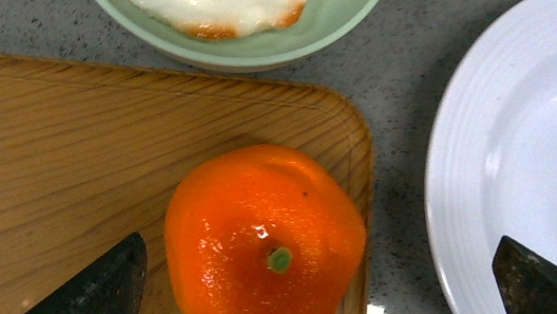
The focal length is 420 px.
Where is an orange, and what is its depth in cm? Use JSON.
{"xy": [266, 242], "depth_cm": 13.3}
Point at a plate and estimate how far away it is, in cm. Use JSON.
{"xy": [531, 146], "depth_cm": 22.2}
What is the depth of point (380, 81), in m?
0.220
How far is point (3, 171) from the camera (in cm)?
17.9
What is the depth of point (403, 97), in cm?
22.0
